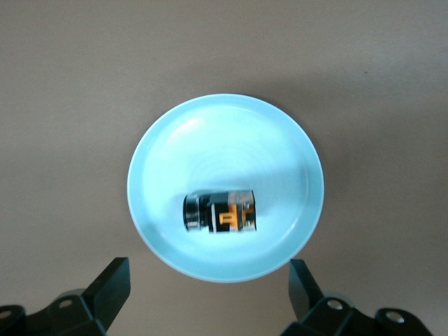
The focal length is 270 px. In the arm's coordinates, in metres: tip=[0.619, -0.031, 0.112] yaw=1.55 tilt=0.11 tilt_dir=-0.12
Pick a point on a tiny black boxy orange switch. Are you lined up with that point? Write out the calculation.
Tiny black boxy orange switch: at (220, 212)
Going straight down, the gripper lands at: (215, 224)
Offset right in the picture: about 0.005 m
Offset up in the picture: about 0.011 m
Picture right, in the arm's axes = (cos(yaw), sin(yaw)) = (cos(1.55), sin(1.55)) = (0.021, 1.000)
Picture up, in the arm's axes = (-sin(yaw), cos(yaw)) = (-1.000, 0.021)
Move = offset right * picture right + offset up * picture up = 0.005 * (0.021, 1.000) + 0.011 * (-1.000, 0.021) = (-0.011, 0.005) m
Target = tip + move = (0.619, -0.031) + (-0.011, 0.005) = (0.608, -0.026) m
Length of the move = sqrt((-0.011)^2 + 0.005^2) = 0.012 m
Lined up (within 0.02 m)? 0.012 < 0.02, so yes
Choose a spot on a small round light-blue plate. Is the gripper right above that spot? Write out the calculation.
Small round light-blue plate: at (231, 134)
Going straight down, the gripper lands at: (215, 224)
Offset right in the picture: about 0.015 m
Offset up in the picture: about 0.077 m
Picture right, in the arm's axes = (cos(yaw), sin(yaw)) = (cos(1.55), sin(1.55)) = (0.021, 1.000)
Picture up, in the arm's axes = (-sin(yaw), cos(yaw)) = (-1.000, 0.021)
Move = offset right * picture right + offset up * picture up = 0.015 * (0.021, 1.000) + 0.077 * (-1.000, 0.021) = (-0.077, 0.017) m
Target = tip + move = (0.619, -0.031) + (-0.077, 0.017) = (0.542, -0.014) m
Length of the move = sqrt((-0.077)^2 + 0.017^2) = 0.079 m
Lined up (within 0.02 m)? 0.079 >= 0.02, so no
